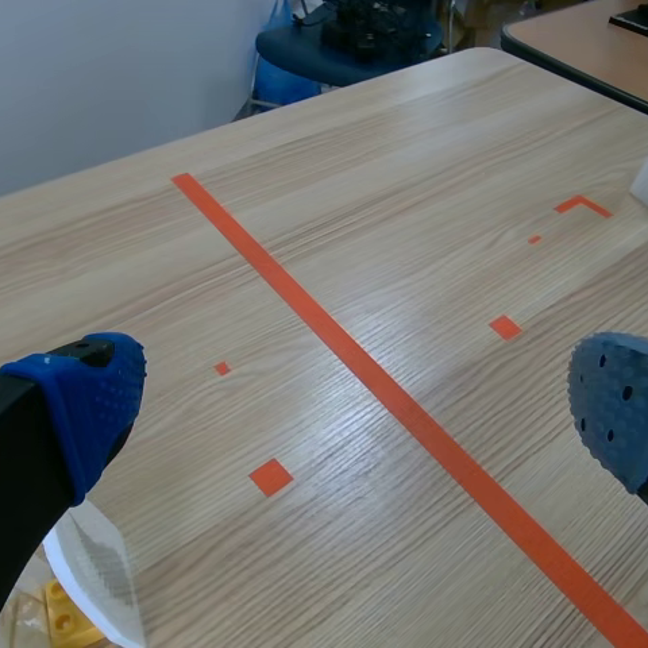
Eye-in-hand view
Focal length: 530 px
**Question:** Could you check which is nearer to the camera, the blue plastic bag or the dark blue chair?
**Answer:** The dark blue chair.

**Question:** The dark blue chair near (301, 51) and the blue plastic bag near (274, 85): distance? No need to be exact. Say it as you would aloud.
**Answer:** Twenty-eight centimetres.

